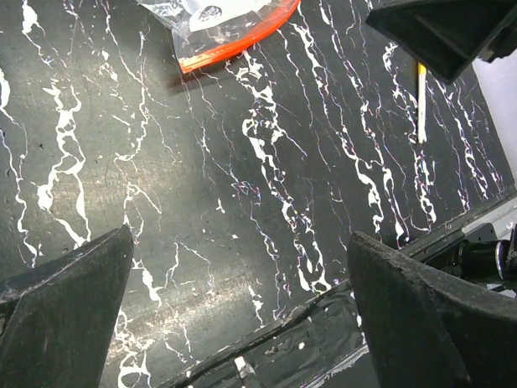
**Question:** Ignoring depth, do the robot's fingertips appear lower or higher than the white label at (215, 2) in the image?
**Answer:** lower

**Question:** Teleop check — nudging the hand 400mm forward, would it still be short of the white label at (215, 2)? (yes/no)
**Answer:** no

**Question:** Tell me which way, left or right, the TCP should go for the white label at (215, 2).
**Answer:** left

